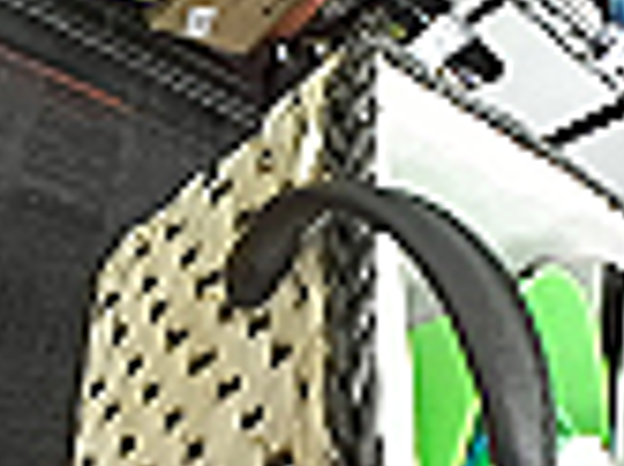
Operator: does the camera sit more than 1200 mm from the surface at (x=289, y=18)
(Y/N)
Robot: N
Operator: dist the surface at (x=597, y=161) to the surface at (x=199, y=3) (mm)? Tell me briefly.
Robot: The distance of the surface at (x=597, y=161) from the surface at (x=199, y=3) is about 1246 mm.
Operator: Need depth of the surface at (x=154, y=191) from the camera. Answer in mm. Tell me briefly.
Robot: From where the picture was taken, the surface at (x=154, y=191) is about 1045 mm away.
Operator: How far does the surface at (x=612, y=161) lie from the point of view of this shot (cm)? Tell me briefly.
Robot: The estimated depth of the surface at (x=612, y=161) from the camera is 170.3 cm.
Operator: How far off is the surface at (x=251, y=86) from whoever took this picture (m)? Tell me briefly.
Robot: In this image, the depth of the surface at (x=251, y=86) is roughly 0.948 m.
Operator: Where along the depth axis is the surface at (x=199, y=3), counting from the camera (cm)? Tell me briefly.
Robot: Along the camera's viewing axis, the surface at (x=199, y=3) is 82.4 cm out.
